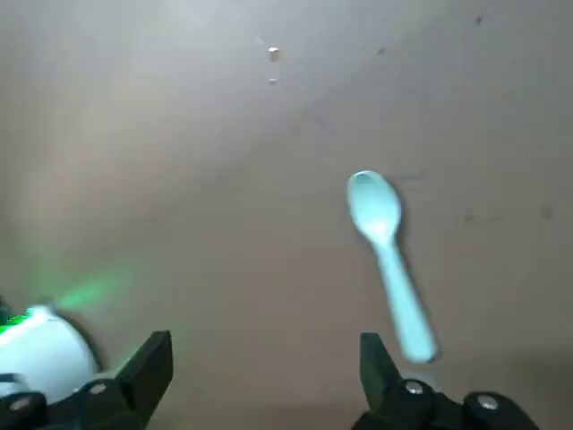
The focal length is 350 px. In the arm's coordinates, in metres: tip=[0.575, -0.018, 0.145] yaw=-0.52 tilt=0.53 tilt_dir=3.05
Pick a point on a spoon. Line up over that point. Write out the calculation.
Spoon: pixel (389, 259)
Going straight down, the gripper lands at: (361, 233)
Gap right in the image: about 0.024 m
Gap up in the image: about -0.015 m
Image right, in the arm's axes = (cos(yaw), sin(yaw)) = (cos(-0.52), sin(-0.52)) = (0.868, -0.497)
Image up, in the arm's axes = (-sin(yaw), cos(yaw)) = (0.497, 0.868)
Move = gap right * image right + gap up * image up = 0.024 * (0.868, -0.497) + (-0.015) * (0.497, 0.868) = (0.013, -0.025) m
New position = tip + move = (0.575, -0.018) + (0.013, -0.025) = (0.588, -0.043) m
Length of the move = sqrt(0.013^2 + (-0.025)^2) = 0.028 m
Already lined up (within 0.02 m)? 0.028 >= 0.02, so no
